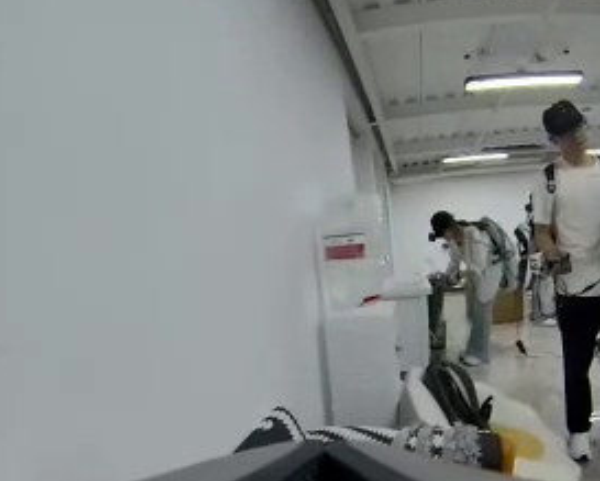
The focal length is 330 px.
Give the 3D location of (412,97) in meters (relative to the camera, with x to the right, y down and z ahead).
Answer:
(1.295, -1.692, 3.654)

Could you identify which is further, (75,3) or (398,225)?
(398,225)

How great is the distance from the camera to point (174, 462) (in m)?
0.493

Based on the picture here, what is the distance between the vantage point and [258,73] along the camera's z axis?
41.67 inches

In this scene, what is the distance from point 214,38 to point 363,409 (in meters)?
1.379

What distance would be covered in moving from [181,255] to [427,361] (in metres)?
2.012

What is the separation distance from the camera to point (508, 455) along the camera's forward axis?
0.653m

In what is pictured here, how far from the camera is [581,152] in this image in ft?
3.846

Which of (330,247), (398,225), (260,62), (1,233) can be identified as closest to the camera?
(1,233)

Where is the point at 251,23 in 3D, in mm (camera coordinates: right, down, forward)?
(-167, -756, 1048)

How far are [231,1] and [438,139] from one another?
4.108 meters

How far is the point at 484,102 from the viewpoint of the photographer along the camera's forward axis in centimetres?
353.0

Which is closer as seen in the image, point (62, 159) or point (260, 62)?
point (62, 159)

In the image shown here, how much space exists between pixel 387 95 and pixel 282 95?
9.100 ft

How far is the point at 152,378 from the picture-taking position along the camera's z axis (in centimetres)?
49.7

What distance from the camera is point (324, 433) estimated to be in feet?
2.789

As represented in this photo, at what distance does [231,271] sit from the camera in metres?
0.779

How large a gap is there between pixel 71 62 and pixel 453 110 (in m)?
4.097

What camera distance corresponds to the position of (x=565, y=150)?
1.202 metres

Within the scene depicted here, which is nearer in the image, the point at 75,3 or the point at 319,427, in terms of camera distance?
the point at 75,3

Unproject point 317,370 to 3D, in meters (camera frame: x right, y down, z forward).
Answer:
(0.071, 0.522, 1.260)

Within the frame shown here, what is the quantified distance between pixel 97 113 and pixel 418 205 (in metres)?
4.593

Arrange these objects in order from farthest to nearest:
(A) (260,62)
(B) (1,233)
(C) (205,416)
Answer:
(A) (260,62)
(C) (205,416)
(B) (1,233)
